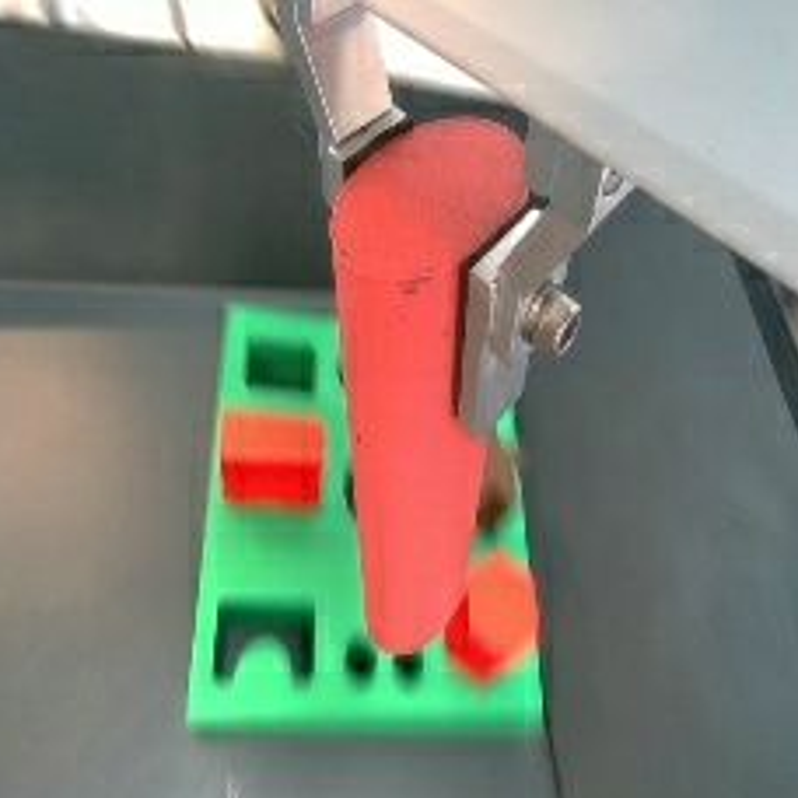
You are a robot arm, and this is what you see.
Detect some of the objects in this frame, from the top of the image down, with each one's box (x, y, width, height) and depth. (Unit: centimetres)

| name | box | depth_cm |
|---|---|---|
| green shape sorting board | [186, 308, 356, 427] | 38.6 |
| red rectangular block | [220, 410, 106, 101] | 33.2 |
| red hexagonal block | [444, 550, 95, 132] | 32.8 |

